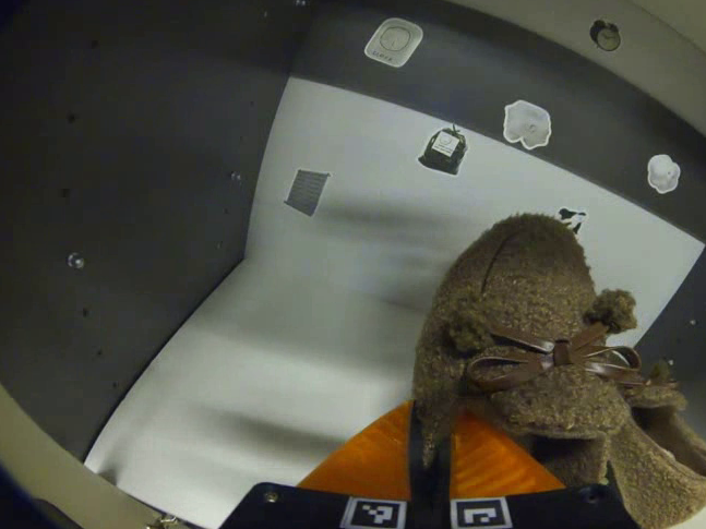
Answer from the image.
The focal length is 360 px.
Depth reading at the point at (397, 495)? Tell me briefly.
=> It's about 0.073m away.
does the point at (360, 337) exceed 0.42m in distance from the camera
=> No.
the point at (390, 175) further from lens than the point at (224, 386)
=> Yes.
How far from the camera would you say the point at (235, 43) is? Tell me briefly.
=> About 0.171m.
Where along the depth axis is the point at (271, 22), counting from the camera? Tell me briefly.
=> Maybe 0.191m.
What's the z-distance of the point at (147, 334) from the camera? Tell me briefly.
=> Somewhere near 0.211m.
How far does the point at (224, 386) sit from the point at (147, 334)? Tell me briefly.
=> roughly 0.069m
